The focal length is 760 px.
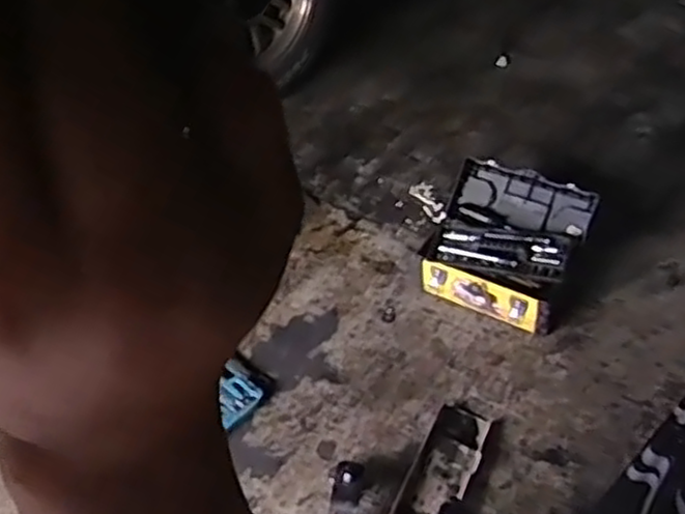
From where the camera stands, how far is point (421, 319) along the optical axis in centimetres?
188.0

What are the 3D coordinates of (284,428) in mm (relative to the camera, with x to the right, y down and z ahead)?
(-128, 380, 1698)

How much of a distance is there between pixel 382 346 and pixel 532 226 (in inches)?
18.92

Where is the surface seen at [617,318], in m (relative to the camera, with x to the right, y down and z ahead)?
(0.635, 0.143, 1.752)

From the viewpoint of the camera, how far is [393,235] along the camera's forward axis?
2.076 meters

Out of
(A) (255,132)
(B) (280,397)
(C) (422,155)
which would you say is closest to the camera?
(A) (255,132)

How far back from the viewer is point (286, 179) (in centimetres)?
19.2

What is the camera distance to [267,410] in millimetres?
1728

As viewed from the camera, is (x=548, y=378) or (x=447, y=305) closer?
(x=548, y=378)

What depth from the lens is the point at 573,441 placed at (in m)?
1.594

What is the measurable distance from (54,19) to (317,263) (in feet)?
6.213

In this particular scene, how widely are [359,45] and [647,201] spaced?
3.636 ft

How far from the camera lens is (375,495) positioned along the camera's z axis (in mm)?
1543

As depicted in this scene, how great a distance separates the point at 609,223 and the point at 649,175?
0.216 metres

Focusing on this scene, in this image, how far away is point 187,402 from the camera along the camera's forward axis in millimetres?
210

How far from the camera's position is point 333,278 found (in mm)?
1994

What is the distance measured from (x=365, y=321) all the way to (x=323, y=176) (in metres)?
0.594

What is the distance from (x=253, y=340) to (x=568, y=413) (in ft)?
2.428

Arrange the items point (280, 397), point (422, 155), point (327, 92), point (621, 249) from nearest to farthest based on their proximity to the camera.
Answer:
point (280, 397) < point (621, 249) < point (422, 155) < point (327, 92)

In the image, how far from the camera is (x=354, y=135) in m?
2.357

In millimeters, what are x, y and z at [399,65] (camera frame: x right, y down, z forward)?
(195, -652, 2587)

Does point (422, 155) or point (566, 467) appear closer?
point (566, 467)

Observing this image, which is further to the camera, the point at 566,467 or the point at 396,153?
the point at 396,153
